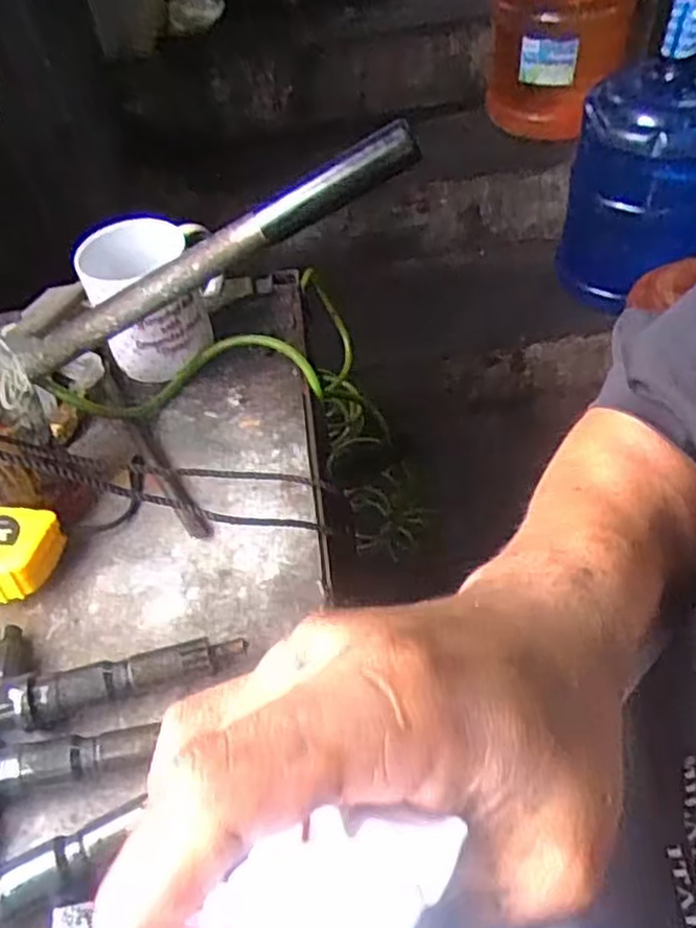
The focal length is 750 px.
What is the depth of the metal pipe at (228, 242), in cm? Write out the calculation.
Opposite edges: (26, 372), (413, 136)
Actual span ≈ 27.0 cm
Span in the image = √((413 − 26)² + (372 − 136)²) = 453 px
Depth = focal length × actual span ÷ span in the image = 750 × 27.0 ÷ 453 = 44.7 cm
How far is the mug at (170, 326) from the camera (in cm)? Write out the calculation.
Opposite edges: (150, 216), (150, 385)
Actual span ≈ 13.2 cm
Span in the image = 385 − 216 = 169 px
Depth = focal length × actual span ÷ span in the image = 750 × 13.2 ÷ 169 = 58.6 cm
